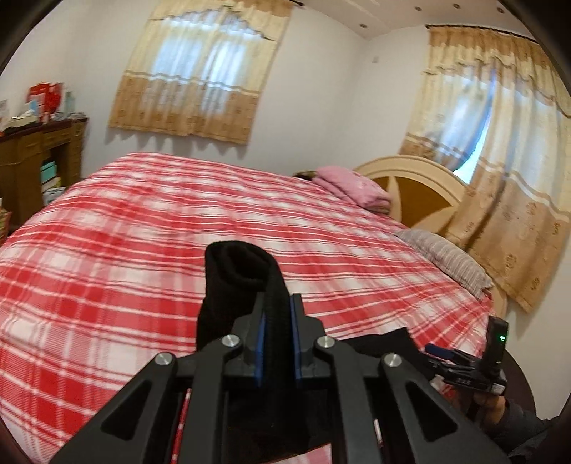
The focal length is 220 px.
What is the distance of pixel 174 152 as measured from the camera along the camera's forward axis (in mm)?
1936

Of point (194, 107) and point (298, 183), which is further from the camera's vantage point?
point (194, 107)

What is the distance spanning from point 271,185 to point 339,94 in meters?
1.885

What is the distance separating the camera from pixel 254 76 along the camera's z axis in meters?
1.745

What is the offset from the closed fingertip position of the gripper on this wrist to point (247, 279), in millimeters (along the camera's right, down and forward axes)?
(-20, -11, 13)

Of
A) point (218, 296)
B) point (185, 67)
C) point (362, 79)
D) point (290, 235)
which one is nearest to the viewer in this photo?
point (218, 296)

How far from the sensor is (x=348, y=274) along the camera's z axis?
0.567 metres

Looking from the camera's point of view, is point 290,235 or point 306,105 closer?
point 290,235

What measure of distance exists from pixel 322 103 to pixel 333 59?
639 mm

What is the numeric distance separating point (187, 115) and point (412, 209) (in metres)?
2.132

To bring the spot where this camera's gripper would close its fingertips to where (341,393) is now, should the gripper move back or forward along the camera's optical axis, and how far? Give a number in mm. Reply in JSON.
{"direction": "back", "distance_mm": 79}

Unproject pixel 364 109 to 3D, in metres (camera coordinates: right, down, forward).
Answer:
(0.925, -1.446, 1.891)

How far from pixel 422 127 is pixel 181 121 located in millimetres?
2135

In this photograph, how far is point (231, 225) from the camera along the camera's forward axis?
0.605 m

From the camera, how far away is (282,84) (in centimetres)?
191.1

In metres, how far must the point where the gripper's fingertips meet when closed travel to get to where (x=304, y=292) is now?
0.330

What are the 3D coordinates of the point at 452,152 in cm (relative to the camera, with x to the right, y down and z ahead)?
(123.6, -64.3, 107.9)

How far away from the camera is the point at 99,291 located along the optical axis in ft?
0.826

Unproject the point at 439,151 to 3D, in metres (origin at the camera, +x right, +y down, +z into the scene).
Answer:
(1.188, -0.684, 1.183)

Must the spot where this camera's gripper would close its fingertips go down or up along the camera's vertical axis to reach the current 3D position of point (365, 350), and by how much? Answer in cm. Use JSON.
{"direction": "down", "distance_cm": 14.4}

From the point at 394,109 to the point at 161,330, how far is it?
2.249 m

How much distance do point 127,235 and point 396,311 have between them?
0.654 meters

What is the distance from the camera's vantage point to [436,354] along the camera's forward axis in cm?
27.1

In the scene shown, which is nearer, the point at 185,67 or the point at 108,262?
the point at 108,262

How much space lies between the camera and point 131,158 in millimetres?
960

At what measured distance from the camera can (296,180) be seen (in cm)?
160.7

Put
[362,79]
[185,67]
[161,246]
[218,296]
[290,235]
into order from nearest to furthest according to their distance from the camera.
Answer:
[218,296]
[161,246]
[290,235]
[185,67]
[362,79]
